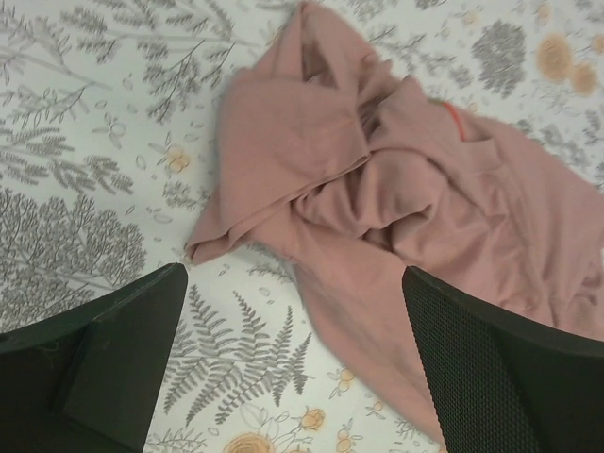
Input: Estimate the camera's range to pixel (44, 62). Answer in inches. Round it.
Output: Depth: 9 inches.
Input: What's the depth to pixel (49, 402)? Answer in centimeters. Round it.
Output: About 7 centimeters from the camera.
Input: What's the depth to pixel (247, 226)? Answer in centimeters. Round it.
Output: Pixel (247, 226) sits about 23 centimeters away.
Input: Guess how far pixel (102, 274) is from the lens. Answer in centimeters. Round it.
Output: It's about 24 centimeters away.
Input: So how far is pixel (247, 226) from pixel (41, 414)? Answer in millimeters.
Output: About 166 millimeters, straight-line.
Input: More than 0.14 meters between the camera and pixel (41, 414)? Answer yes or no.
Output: no
